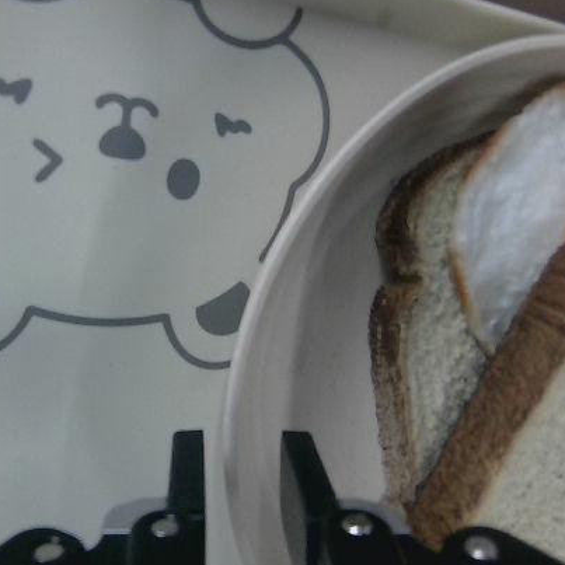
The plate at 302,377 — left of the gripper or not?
no
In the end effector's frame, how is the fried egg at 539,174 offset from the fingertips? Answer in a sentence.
The gripper should go 8.0 centimeters right, 7.3 centimeters up and 2.2 centimeters forward.
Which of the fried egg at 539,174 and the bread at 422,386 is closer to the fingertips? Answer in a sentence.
It's the bread.
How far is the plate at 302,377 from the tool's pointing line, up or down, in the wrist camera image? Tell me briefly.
1.5 centimeters up.
